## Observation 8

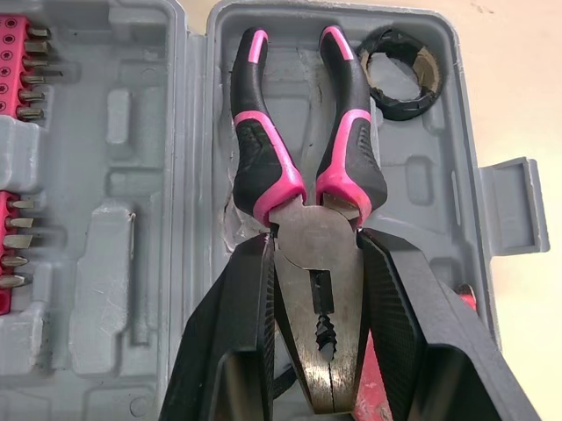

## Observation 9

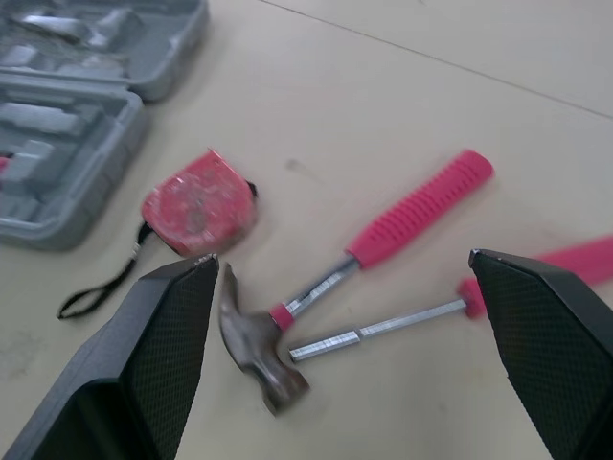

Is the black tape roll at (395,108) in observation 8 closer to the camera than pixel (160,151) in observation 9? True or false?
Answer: true
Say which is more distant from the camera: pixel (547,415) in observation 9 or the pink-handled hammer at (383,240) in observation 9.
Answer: the pink-handled hammer at (383,240) in observation 9
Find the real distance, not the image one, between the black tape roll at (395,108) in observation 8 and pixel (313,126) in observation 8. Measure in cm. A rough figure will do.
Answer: about 4cm
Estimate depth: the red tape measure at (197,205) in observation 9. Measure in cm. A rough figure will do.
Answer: about 22cm
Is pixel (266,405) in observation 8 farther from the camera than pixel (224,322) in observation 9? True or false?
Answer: false
